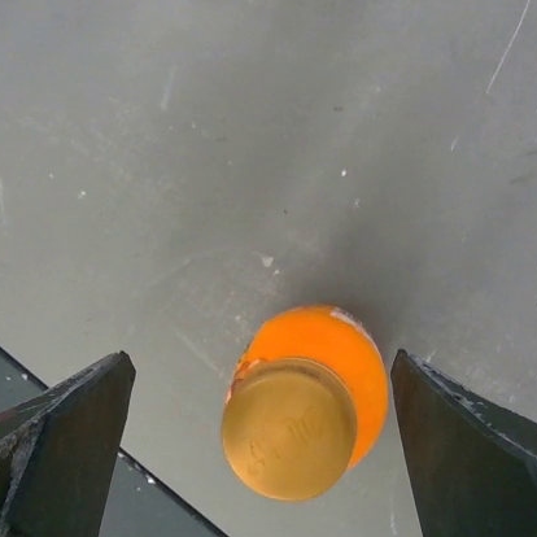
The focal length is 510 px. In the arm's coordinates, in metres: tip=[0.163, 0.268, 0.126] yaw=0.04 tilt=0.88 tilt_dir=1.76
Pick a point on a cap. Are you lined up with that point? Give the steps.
Cap: at (288, 432)
Where the gripper would land, going straight down: (263, 362)
Error right in the picture ≈ 0.008 m
Error up in the picture ≈ -0.019 m
Picture right, in the arm's axes = (cos(yaw), sin(yaw)) = (cos(0.04), sin(0.04)) = (0.999, 0.040)
Picture up, in the arm's axes = (-sin(yaw), cos(yaw)) = (-0.040, 0.999)
Move = error right × picture right + error up × picture up = 0.008 × (0.999, 0.040) + (-0.019) × (-0.040, 0.999) = (0.009, -0.019) m
Target = tip + move = (0.163, 0.268) + (0.009, -0.019) = (0.172, 0.249) m
Distance to move = √(0.009² + (-0.019)²) = 0.021 m
Lined up (within 0.02 m)? 0.021 ≥ 0.02, so no
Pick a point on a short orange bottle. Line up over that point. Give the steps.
Short orange bottle: at (305, 410)
Where the gripper would land, going straight down: (263, 362)
Error right in the picture ≈ 0.014 m
Error up in the picture ≈ -0.013 m
Picture right, in the arm's axes = (cos(yaw), sin(yaw)) = (cos(0.04), sin(0.04)) = (0.999, 0.040)
Picture up, in the arm's axes = (-sin(yaw), cos(yaw)) = (-0.040, 0.999)
Move = error right × picture right + error up × picture up = 0.014 × (0.999, 0.040) + (-0.013) × (-0.040, 0.999) = (0.015, -0.012) m
Target = tip + move = (0.163, 0.268) + (0.015, -0.012) = (0.178, 0.256) m
Distance to move = √(0.015² + (-0.012)²) = 0.019 m
Lined up to begin with (within 0.02 m)? 0.019 < 0.02, so yes
